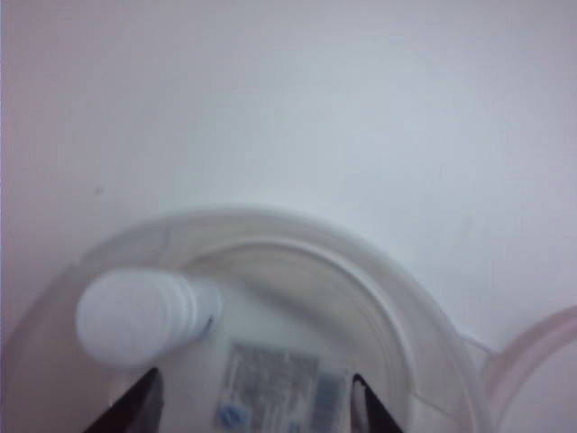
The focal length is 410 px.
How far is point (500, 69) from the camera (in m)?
0.190
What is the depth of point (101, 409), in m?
0.190
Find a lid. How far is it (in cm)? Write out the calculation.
Pixel: (319, 310)
Edge pixels: (25, 321), (447, 321)
Span in pixels = 447 - 25 = 422 px
Physical span ~ 19.7 cm
Distance from the camera = focal length * physical span / span in pixels = 410 * 19.7 / 422 = 19.1 cm
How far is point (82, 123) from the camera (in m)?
0.206
